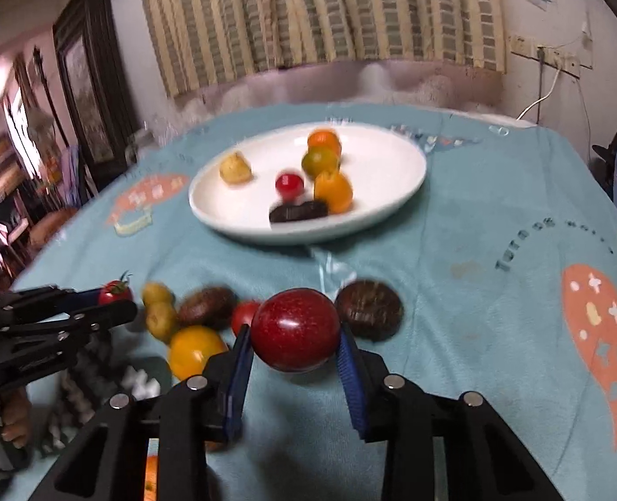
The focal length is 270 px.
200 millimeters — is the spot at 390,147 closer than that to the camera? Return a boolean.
False
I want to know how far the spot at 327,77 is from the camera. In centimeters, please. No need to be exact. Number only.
91
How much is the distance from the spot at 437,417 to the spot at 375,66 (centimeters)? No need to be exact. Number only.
109
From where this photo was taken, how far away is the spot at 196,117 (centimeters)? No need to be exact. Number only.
121
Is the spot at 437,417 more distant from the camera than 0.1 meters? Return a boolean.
False
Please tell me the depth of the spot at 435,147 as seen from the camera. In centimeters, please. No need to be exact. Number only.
30
